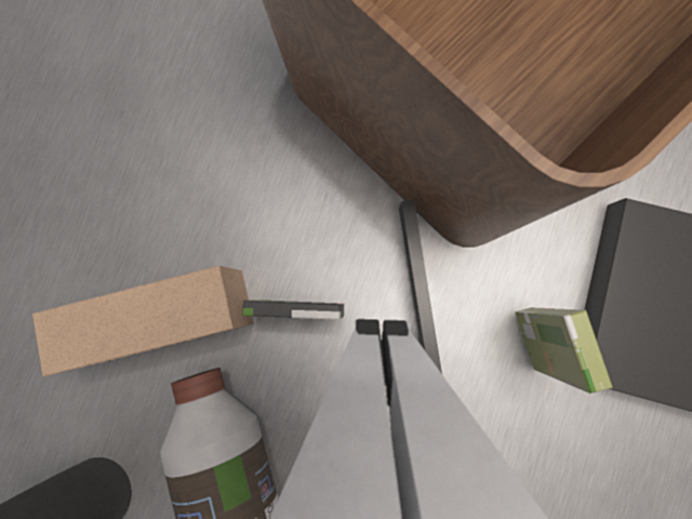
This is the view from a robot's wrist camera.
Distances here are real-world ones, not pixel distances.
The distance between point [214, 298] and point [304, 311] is 0.054 meters.
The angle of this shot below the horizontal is 84°.
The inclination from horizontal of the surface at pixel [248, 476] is 53°.
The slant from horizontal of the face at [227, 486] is 29°.
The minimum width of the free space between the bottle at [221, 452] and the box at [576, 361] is 0.181 meters.
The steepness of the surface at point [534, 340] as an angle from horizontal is 90°.
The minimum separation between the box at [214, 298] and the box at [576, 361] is 0.180 meters.
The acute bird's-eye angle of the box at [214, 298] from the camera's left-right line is 14°.
